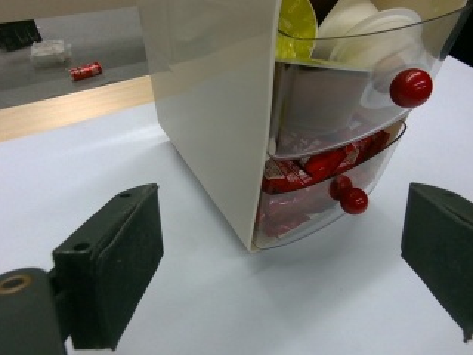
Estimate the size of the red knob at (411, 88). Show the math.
True size ≈ 1.6 cm
Opposite edges: (411, 68), (411, 107)
Apparent size = 107 - 68 = 39 px
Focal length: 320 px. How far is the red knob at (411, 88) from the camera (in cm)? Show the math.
Depth = focal length · true size / apparent size = 320 · 1.6 / 39 = 13.1 cm
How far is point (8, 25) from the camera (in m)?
1.727
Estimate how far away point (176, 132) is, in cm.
25.5
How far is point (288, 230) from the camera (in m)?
0.212
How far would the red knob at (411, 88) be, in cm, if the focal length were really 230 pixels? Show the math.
Depth = focal length · true size / apparent size = 230 · 1.6 / 39 = 9.4 cm
